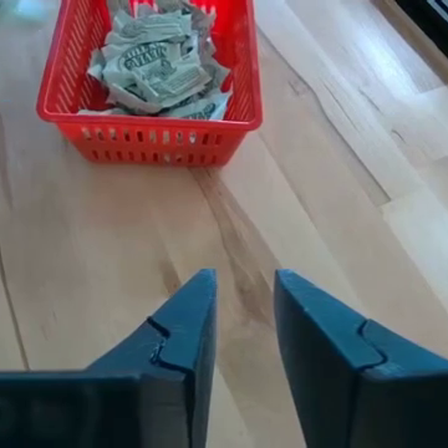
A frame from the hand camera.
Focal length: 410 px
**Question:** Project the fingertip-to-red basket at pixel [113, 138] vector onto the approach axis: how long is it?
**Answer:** 126 millimetres

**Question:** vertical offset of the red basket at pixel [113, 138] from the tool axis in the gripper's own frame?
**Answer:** up: 21 millimetres

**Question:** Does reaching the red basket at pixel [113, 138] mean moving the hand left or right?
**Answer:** left

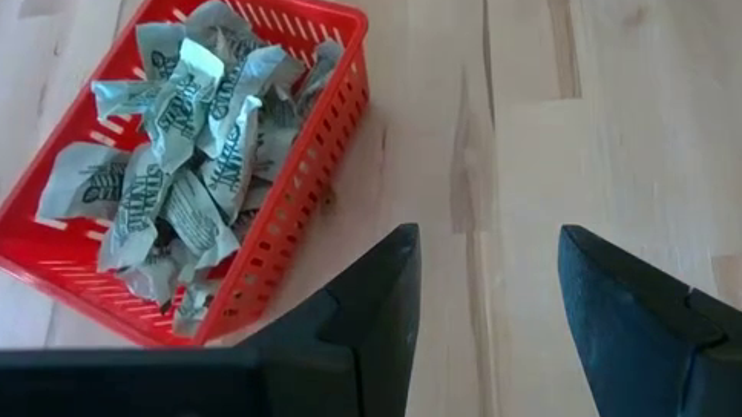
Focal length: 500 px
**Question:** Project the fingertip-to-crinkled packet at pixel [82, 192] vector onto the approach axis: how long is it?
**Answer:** 93 millimetres

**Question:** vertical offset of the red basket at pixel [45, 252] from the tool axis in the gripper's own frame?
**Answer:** down: 54 millimetres

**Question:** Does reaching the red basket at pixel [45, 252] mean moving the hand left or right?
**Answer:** left

